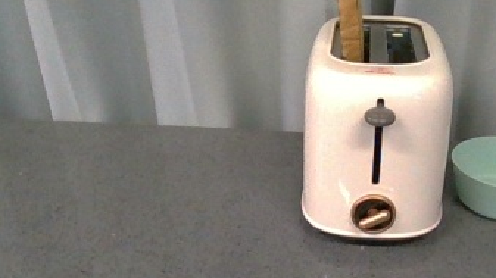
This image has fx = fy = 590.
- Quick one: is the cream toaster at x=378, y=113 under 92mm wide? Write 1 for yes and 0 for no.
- 0
